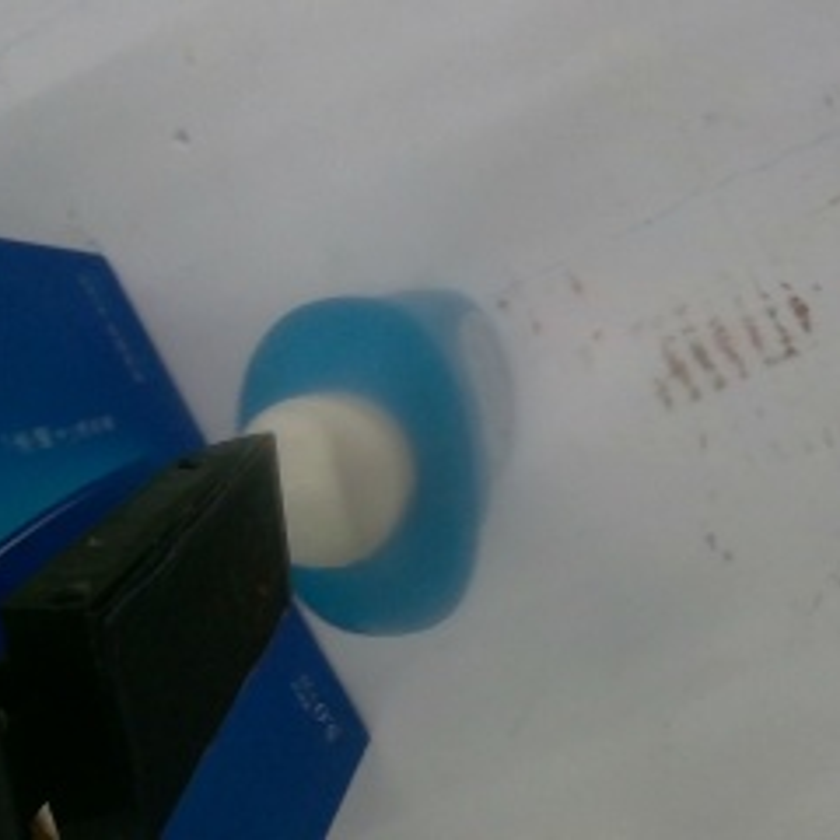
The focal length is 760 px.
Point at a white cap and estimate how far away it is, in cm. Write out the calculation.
Position in the image: (344, 463)
Endpoints: (313, 398), (367, 553)
Size in pixels = √((367 - 313)² + (553 - 398)²) = 164 px
Actual size ≈ 3.0 cm
Distance from the camera = focal length · actual size / size in pixels = 760 · 3.0 / 164 = 13.9 cm
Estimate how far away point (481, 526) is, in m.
0.334
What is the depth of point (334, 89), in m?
0.307
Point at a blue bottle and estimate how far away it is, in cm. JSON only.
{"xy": [376, 390], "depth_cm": 15.4}
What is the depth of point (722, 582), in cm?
33.8
